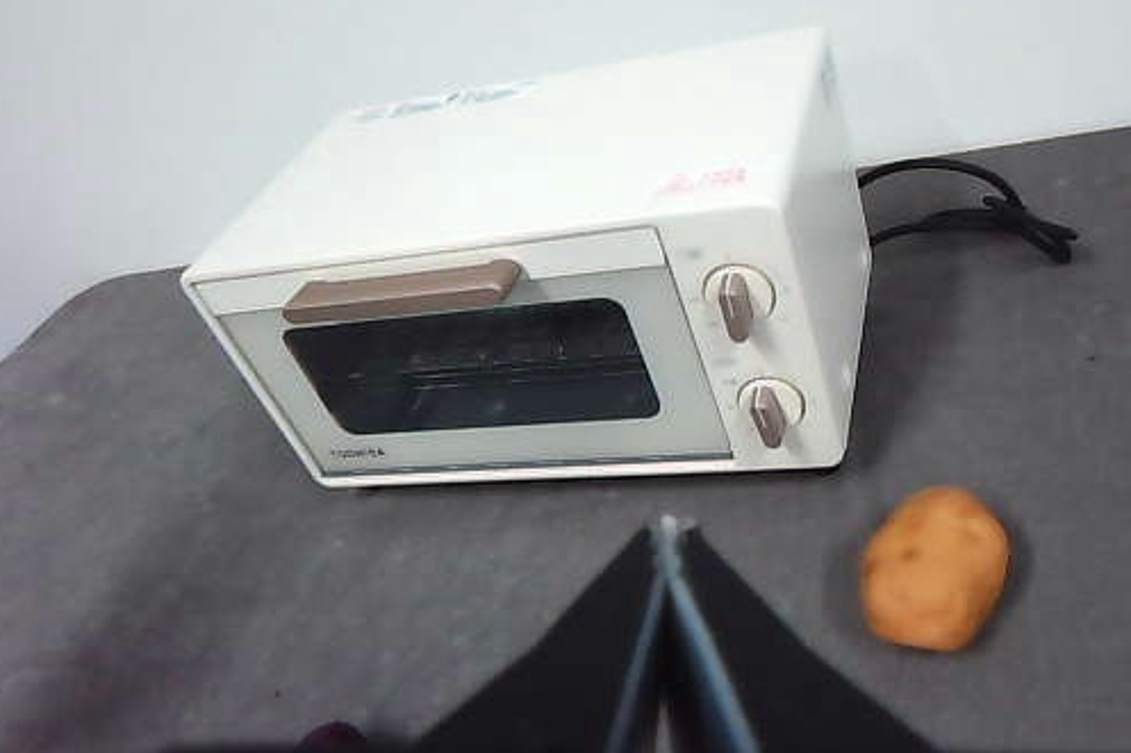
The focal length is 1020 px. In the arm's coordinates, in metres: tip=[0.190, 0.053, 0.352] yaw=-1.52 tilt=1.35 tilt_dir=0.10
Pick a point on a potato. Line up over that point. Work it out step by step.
Potato: at (938, 569)
Spot straight below the gripper: below the image
Offset right in the image ≈ 0.064 m
Offset up in the image ≈ 0.242 m
Image right, in the arm's axes = (cos(yaw), sin(yaw)) = (cos(-1.52), sin(-1.52)) = (0.051, -0.999)
Image up, in the arm's axes = (-sin(yaw), cos(yaw)) = (0.999, 0.051)
Move = offset right * image right + offset up * image up = 0.064 * (0.051, -0.999) + 0.242 * (0.999, 0.051) = (0.245, -0.052) m
Goal = tip + move = (0.190, 0.053) + (0.245, -0.052) = (0.435, 0.001) m
Distance to move = sqrt(0.245^2 + (-0.052)^2) = 0.250 m
Lined up to begin with (within 0.02 m)? 0.250 >= 0.02, so no
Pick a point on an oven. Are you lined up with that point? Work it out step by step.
Oven: at (547, 274)
Spot straight below the gripper: below the image
Offset right in the image ≈ -0.101 m
Offset up in the image ≈ 0.369 m
Image right, in the arm's axes = (cos(yaw), sin(yaw)) = (cos(-1.52), sin(-1.52)) = (0.051, -0.999)
Image up, in the arm's axes = (-sin(yaw), cos(yaw)) = (0.999, 0.051)
Move = offset right * image right + offset up * image up = -0.101 * (0.051, -0.999) + 0.369 * (0.999, 0.051) = (0.363, 0.120) m
Goal = tip + move = (0.190, 0.053) + (0.363, 0.120) = (0.553, 0.173) m
Distance to move = sqrt(0.363^2 + 0.120^2) = 0.382 m
Lined up (within 0.02 m)? 0.382 >= 0.02, so no
